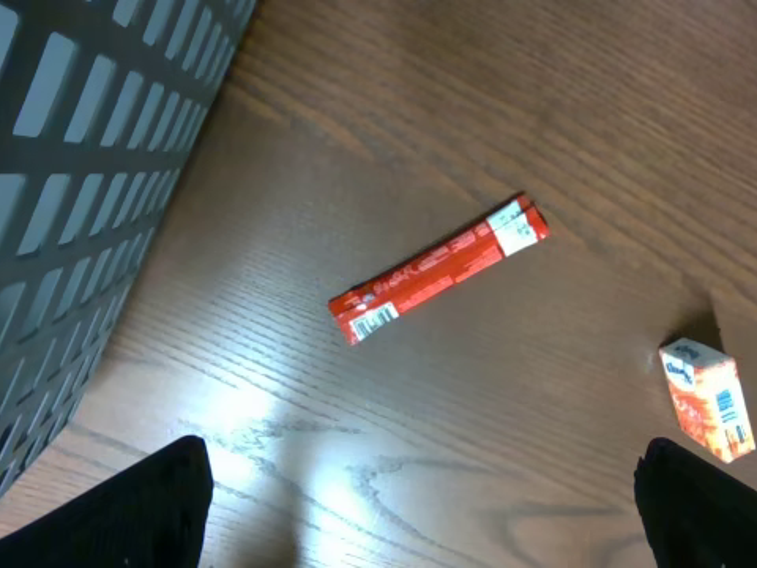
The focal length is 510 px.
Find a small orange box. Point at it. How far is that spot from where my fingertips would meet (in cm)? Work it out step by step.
Where the fingertips would meet: at (414, 465), depth ≈ 9.5 cm
Small orange box: at (705, 388), depth ≈ 34.1 cm
Forward = object depth - fingertip depth = 34.1 - 9.5 = 24.6 cm
Right of the fingertips ≈ 19.3 cm
Down from the fingertips ≈ 3.6 cm
Distance = sqrt(forward^2 + right^2 + down^2) = sqrt(24.6^2 + 19.3^2 + 3.6^2) = 31.5 cm
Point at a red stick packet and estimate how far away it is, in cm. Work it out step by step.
Pixel: (513, 227)
Edge pixels: (338, 324), (538, 213)
Span in pixels = sqrt((538 - 338)^2 + (324 - 213)^2) = 229 px
True span ≈ 15.7 cm
Distance = focal length * true span / span in pixels = 510 * 15.7 / 229 = 35.0 cm
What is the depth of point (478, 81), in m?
0.340
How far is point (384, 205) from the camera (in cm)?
34.8
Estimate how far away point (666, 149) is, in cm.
36.2
